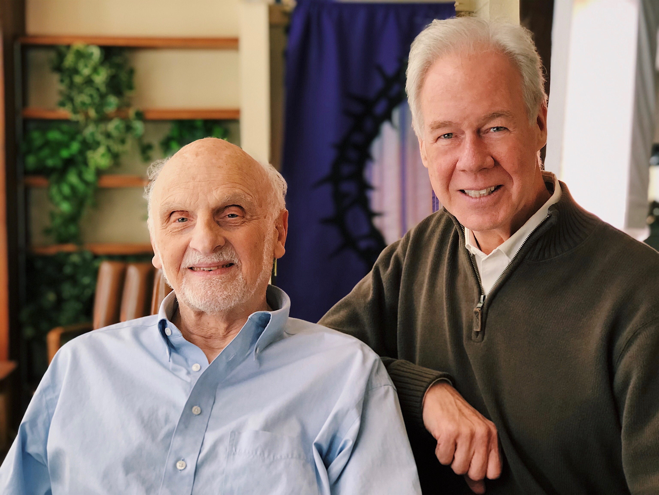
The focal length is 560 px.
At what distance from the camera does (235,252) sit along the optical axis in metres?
1.26

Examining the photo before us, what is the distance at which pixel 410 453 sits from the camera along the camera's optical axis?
112 cm

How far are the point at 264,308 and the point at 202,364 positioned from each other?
0.71 ft

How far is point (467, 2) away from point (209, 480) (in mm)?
1491

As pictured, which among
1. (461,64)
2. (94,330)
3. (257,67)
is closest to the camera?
(461,64)

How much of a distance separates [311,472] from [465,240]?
0.65m

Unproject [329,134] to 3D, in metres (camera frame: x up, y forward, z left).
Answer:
(0.65, 3.23, 0.00)

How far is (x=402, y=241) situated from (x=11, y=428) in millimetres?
3181

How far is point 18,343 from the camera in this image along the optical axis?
144 inches

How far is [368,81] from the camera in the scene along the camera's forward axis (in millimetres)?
3221

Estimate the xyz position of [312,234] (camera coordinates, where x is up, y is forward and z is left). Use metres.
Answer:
(0.08, 3.22, 0.10)

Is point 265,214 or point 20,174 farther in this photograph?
point 20,174

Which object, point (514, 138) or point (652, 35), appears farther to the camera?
point (652, 35)

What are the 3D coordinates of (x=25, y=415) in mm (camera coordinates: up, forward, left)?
(-357, 1199, 646)

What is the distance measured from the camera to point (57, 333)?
7.55 ft

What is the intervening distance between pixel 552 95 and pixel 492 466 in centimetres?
108

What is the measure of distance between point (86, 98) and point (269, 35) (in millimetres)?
1192

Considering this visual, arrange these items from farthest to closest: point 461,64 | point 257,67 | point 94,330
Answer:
point 257,67, point 94,330, point 461,64

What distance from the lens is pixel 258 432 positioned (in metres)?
1.13

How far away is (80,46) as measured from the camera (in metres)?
3.46

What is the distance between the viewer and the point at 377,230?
10.9ft

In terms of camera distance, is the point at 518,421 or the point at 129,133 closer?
the point at 518,421

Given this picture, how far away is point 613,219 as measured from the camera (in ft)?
5.38
